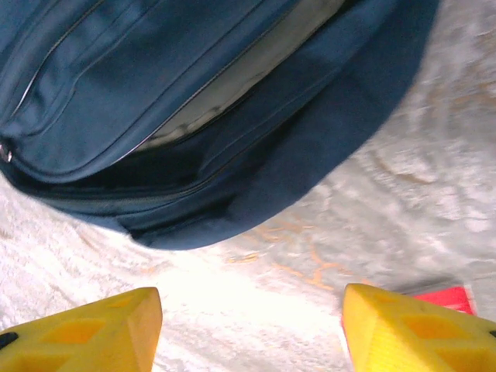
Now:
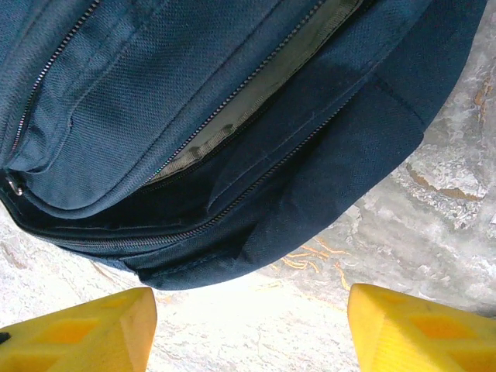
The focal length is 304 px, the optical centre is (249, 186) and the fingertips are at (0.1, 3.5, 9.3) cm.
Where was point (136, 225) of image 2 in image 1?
[132, 187]
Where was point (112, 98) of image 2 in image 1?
[115, 68]
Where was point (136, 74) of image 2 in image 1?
[139, 50]
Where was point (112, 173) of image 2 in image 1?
[107, 136]
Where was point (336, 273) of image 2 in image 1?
[307, 246]
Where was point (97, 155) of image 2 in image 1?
[94, 118]
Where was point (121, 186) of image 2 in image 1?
[114, 147]
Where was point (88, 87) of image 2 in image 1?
[95, 59]
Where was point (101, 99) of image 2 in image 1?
[105, 69]
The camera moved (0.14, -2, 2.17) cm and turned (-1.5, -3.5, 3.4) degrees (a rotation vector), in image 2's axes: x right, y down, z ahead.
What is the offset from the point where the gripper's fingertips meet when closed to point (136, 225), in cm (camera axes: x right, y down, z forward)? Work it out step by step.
Same point in image 1: (132, 187)
Lens distortion: small
Corrected for the turn = (132, 187) rotated by (1.5, 3.5, -3.4) degrees = (153, 185)
Disparity in y = 185 - 225 = -40 px
Pixels from centre = 185 - 186 = -1 px
Depth = (focal length × move down - pixels from centre × move ahead) / disparity = (304 × (-2) - (-1) × 2.17) / (-40) = (-608 - (-2.17)) / (-40) = -605.83 / (-40) = 15.1 cm
Right of the camera = (x - centre x) × depth / focal length = (136 - 249) × 15.1 / 304 = -5.6 cm
Down from the camera = (y - centre y) × depth / focal length = (225 - 186) × 15.1 / 304 = 1.9 cm
Offset = (right, down, depth) - fingertips = (-5.6, 1.9, 15.1) - (0.1, 3.5, 9.3) = (-5.7, -1.6, 5.8) cm
Would the fingertips close on that exact spot? no
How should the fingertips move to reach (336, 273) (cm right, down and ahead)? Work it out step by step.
Same point in image 1: (307, 246)
Lens distortion: small
Corrected for the turn = (307, 246) rotated by (1.5, 3.5, -3.4) degrees = (329, 234)
Disparity in y = 234 - 273 = -39 px
Pixels from centre = 234 - 186 = 48 px
Depth = (focal length × move down - pixels from centre × move ahead) / disparity = (304 × (-2) - 48 × 2.17) / (-39) = (-608 - 104.16) / (-39) = -712.16 / (-39) = 18.3 cm
Right of the camera = (x - centre x) × depth / focal length = (336 - 249) × 18.3 / 304 = 5.2 cm
Down from the camera = (y - centre y) × depth / focal length = (273 - 186) × 18.3 / 304 = 5.2 cm
Offset = (right, down, depth) - fingertips = (5.2, 5.2, 18.3) - (0.1, 3.5, 9.3) = (5.1, 1.7, 9.0) cm
Would the fingertips close on that exact spot? no
